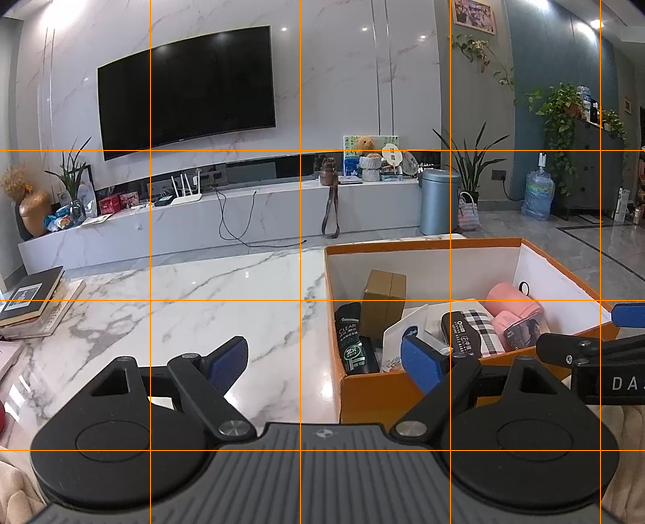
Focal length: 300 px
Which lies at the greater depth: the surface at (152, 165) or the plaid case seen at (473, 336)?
It would be the surface at (152, 165).

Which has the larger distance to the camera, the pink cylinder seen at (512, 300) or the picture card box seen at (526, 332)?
Probably the pink cylinder.

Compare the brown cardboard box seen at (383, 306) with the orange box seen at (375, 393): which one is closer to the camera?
The orange box is the nearer one.

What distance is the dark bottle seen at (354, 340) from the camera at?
I'd say 32.8 cm.

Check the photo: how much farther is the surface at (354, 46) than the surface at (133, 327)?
Depth difference is 113.4 cm.

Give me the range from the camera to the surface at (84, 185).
Maybe 161.4 cm.

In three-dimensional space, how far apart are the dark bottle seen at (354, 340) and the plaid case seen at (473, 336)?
I'd say 13.2 cm.

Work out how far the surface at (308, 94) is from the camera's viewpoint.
166.8 cm, roughly.

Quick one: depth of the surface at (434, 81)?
Looks like 172.4 cm.

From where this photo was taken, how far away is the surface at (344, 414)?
I'd say 19.3 cm.

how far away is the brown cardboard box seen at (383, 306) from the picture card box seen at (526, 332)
About 17.1 cm apart.

